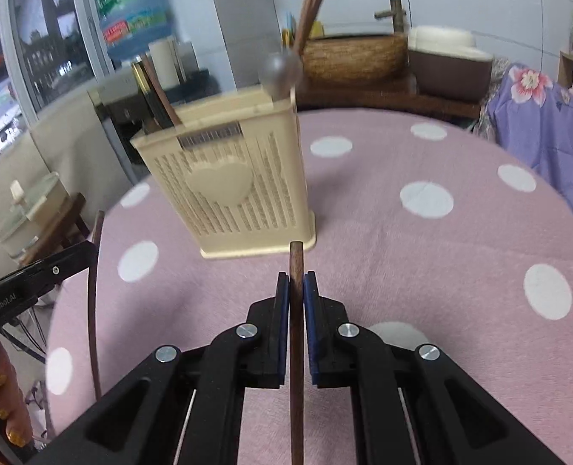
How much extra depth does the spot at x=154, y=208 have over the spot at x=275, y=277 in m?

Just about 0.140 metres.

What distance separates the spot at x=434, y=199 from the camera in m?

The depth is 0.283 metres.

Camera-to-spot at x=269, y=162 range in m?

0.197 metres or so.

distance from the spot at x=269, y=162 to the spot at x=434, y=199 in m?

Straight line: 0.213 metres.

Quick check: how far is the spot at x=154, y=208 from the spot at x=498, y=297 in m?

They're about 0.481 metres apart.

